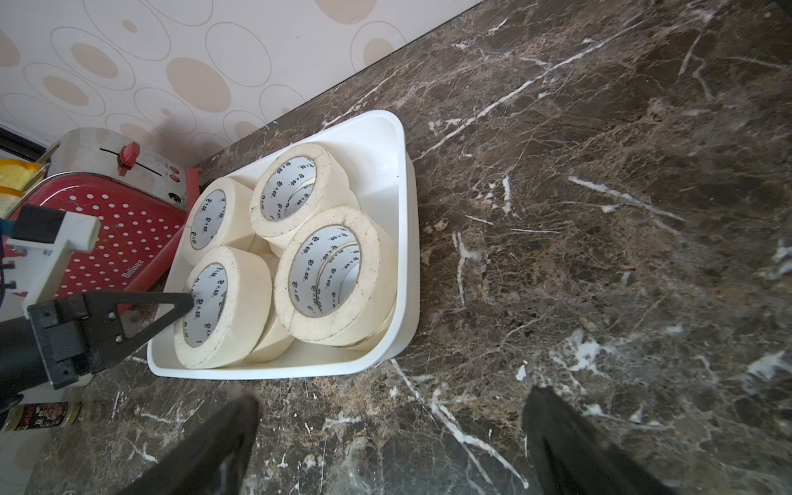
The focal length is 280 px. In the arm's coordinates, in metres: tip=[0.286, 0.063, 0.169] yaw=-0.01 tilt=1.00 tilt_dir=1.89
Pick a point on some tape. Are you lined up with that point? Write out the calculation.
Tape: at (293, 188)
Spot straight below the gripper: (482, 398)
Offset right in the image ≈ -0.202 m
Offset up in the image ≈ 0.222 m
Image right, in the arm's axes = (cos(yaw), sin(yaw)) = (cos(-0.01), sin(-0.01)) = (1.000, -0.010)
Image up, in the arm's axes = (-sin(yaw), cos(yaw)) = (0.010, 1.000)
Move = offset right × image right + offset up × image up = -0.202 × (1.000, -0.010) + 0.222 × (0.010, 1.000) = (-0.200, 0.224) m
Target = tip + move = (0.286, 0.063) + (-0.200, 0.224) = (0.086, 0.287) m
Length of the move = √((-0.200)² + 0.224²) = 0.300 m
Lined up (within 0.02 m)? 0.300 ≥ 0.02, so no
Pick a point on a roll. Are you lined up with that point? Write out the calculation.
Roll: at (334, 289)
Spot straight below the gripper: (482, 398)
Offset right in the image ≈ -0.146 m
Offset up in the image ≈ 0.098 m
Image right, in the arm's axes = (cos(yaw), sin(yaw)) = (cos(-0.01), sin(-0.01)) = (1.000, -0.010)
Image up, in the arm's axes = (-sin(yaw), cos(yaw)) = (0.010, 1.000)
Move = offset right × image right + offset up × image up = -0.146 × (1.000, -0.010) + 0.098 × (0.010, 1.000) = (-0.145, 0.099) m
Target = tip + move = (0.286, 0.063) + (-0.145, 0.099) = (0.141, 0.162) m
Length of the move = √((-0.145)² + 0.099²) = 0.176 m
Lined up (within 0.02 m)? 0.176 ≥ 0.02, so no
